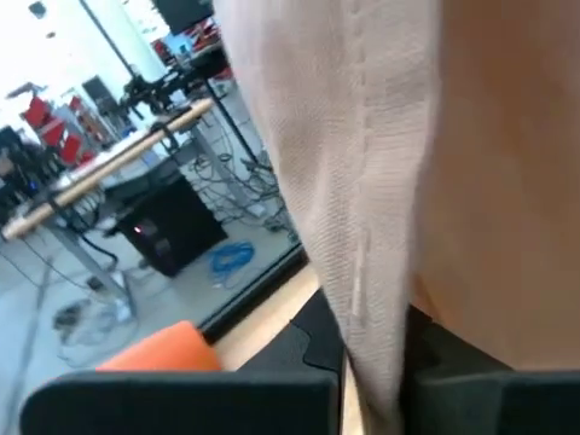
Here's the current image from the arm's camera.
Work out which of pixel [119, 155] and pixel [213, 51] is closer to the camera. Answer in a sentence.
Pixel [119, 155] sits closer.
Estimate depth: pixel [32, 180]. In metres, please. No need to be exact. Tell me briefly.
2.4 m or so.
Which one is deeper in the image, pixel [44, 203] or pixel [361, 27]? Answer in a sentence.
It's pixel [44, 203].
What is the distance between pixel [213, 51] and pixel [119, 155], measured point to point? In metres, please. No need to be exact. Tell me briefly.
Best guess: 1.0 m.
